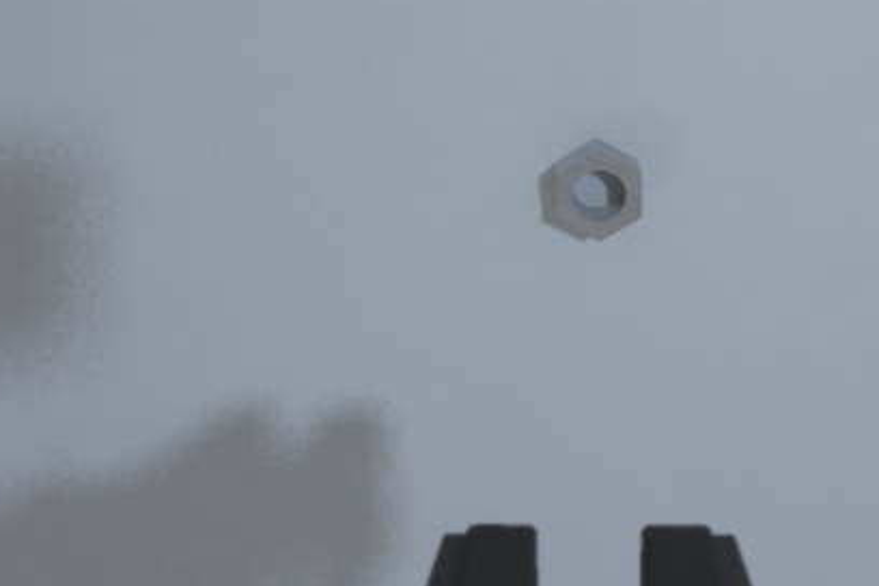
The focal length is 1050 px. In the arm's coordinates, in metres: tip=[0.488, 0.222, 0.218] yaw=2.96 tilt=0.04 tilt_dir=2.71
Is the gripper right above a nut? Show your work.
Nut: at (608, 214)
Where the gripper would land: (565, 205)
Offset right in the picture ~ 0.010 m
Offset up in the picture ~ -0.003 m
Picture right, in the arm's axes = (cos(yaw), sin(yaw)) = (cos(2.96), sin(2.96)) = (-0.984, 0.181)
Picture up, in the arm's axes = (-sin(yaw), cos(yaw)) = (-0.181, -0.984)
Move = offset right * picture right + offset up * picture up = 0.010 * (-0.984, 0.181) + (-0.003) * (-0.181, -0.984) = (-0.009, 0.005) m
Target = tip + move = (0.488, 0.222) + (-0.009, 0.005) = (0.479, 0.227) m
Length of the move = sqrt((-0.009)**2 + 0.005**2) = 0.010 m
Lined up (within 0.02 m)? 0.010 < 0.02, so yes
